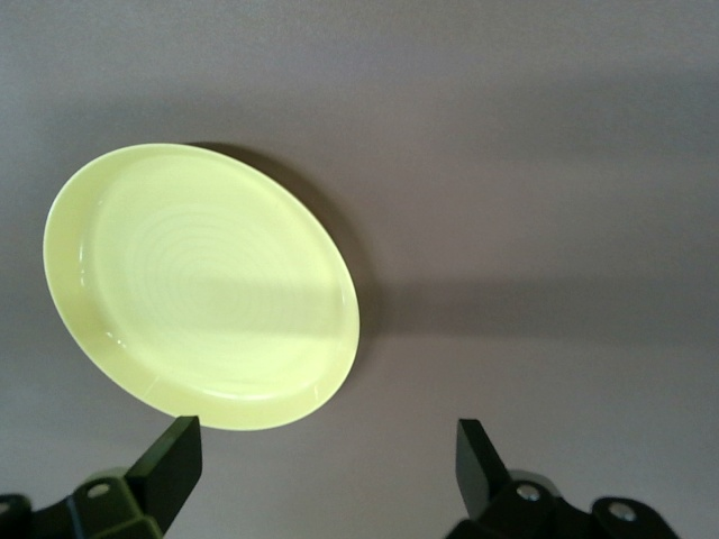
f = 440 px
[request] The yellow plate at (198, 283): how wide?
[reply] 18 centimetres
[request] I'd like the distance from the camera to the yellow plate at (198, 283).
[reply] 26 centimetres
